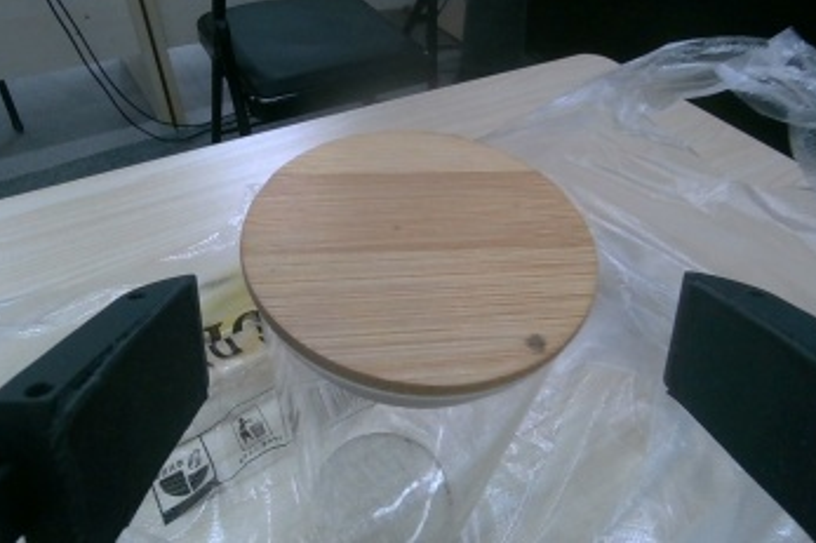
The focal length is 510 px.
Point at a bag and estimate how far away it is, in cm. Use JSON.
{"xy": [222, 431], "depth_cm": 22.7}
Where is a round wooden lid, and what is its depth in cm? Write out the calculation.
Pixel: (419, 262)
Edges: (243, 264), (596, 264)
Span in the image = 596 - 243 = 353 px
Actual span: about 6.5 cm
Distance from the camera = focal length * actual span / span in the image = 510 * 6.5 / 353 = 9.4 cm
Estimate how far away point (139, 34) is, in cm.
129.9
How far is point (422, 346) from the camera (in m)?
0.08
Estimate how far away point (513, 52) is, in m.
1.44
